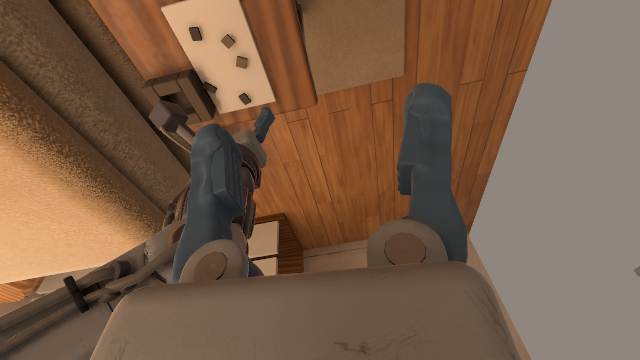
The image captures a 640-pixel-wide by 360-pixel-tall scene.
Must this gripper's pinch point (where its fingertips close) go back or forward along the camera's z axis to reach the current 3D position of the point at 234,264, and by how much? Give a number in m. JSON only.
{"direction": "back", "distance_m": 0.048}

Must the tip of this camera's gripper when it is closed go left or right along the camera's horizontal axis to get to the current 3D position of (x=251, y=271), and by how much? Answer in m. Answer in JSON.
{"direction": "left", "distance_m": 0.018}

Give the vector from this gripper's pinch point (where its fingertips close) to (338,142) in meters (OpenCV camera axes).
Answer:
(0.126, -0.227, 1.740)

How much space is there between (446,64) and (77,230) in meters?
1.847

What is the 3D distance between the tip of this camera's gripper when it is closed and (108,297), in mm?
149

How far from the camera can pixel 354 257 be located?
107.19 inches

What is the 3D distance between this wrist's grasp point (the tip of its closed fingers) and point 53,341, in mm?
166

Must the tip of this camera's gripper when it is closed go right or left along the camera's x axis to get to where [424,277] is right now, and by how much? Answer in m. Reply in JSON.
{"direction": "right", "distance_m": 0.019}

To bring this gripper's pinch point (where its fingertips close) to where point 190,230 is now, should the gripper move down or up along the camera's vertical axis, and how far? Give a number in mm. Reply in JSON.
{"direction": "down", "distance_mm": 40}

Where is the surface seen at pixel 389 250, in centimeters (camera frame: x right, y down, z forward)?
(1.6, 1.7, 6.5)

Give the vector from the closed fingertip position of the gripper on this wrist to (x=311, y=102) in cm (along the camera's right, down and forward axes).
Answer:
(-2.1, -18.5, 62.8)

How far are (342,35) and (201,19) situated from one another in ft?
3.020

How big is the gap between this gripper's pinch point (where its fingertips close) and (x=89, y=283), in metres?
0.155

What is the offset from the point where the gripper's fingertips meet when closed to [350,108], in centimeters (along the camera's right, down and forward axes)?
(18.6, -40.8, 155.5)

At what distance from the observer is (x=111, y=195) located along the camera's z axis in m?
0.974

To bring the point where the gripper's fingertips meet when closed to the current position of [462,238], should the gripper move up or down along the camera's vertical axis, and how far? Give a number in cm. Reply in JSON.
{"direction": "down", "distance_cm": 3.8}

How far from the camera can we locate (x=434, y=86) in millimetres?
99

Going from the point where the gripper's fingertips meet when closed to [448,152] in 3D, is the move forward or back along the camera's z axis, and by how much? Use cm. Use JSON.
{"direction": "back", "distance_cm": 3.6}

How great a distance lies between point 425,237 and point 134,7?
73.4cm

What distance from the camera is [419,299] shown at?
0.043 m
